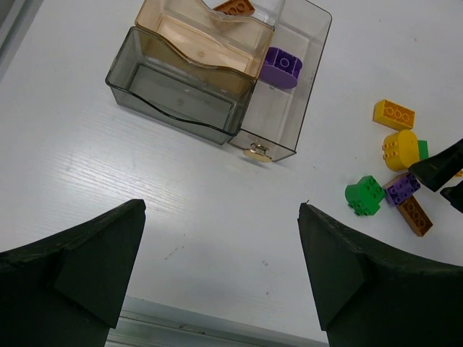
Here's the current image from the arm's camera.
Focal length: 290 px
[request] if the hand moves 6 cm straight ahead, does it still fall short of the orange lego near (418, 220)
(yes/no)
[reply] yes
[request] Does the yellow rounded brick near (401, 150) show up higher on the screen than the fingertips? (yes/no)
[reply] yes
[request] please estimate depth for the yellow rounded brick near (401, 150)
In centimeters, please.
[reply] 44.3 cm
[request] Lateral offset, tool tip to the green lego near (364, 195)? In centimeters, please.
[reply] right by 19.9 cm
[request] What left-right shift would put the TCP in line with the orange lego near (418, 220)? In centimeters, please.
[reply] right by 30.8 cm
